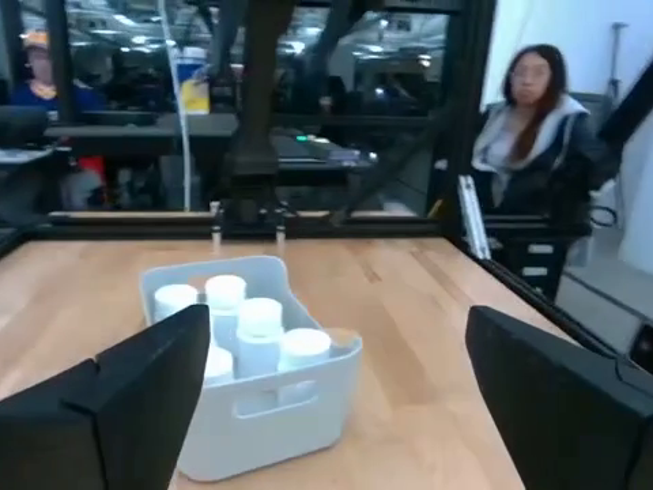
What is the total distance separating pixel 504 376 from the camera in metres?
0.102

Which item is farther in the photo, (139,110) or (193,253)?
(139,110)

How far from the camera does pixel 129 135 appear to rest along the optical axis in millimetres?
1025

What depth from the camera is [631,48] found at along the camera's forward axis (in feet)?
10.814

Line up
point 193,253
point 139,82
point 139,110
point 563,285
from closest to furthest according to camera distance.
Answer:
point 193,253, point 563,285, point 139,110, point 139,82

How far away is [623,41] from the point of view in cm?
328.4

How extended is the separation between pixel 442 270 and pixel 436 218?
0.646ft

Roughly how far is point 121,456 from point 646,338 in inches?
19.02

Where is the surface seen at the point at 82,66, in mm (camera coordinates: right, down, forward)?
(-594, -435, 1033)

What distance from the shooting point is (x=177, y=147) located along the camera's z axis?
3.483 ft

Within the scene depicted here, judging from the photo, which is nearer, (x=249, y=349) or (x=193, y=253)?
(x=249, y=349)

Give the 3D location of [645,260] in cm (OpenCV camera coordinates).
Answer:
(196.3, 9.8, 281.5)

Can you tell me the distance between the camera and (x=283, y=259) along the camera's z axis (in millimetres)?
678

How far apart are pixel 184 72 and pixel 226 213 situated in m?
0.968

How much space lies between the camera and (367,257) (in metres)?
0.705

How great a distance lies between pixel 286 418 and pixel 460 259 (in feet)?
1.656

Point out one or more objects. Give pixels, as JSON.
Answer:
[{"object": "basket", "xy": [339, 353]}]

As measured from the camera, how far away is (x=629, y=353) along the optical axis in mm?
434
